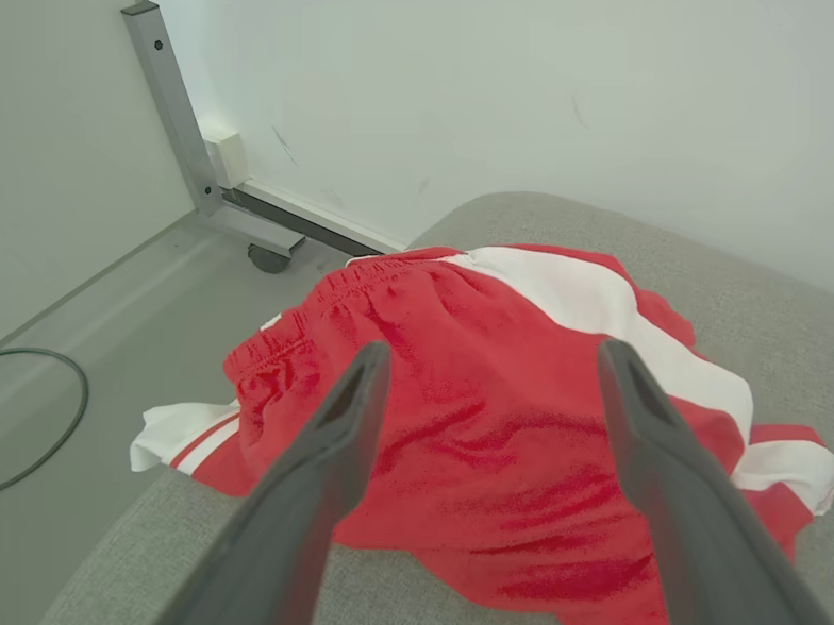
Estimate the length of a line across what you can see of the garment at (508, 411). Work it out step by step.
Physical size: about 16.1 cm
Opposite edges: (438, 575), (578, 251)
Apparent size = sqrt((578 - 438)^2 + (575 - 251)^2) = 353 px
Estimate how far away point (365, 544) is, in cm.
21.2
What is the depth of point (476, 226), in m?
0.444
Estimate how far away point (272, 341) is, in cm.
23.1
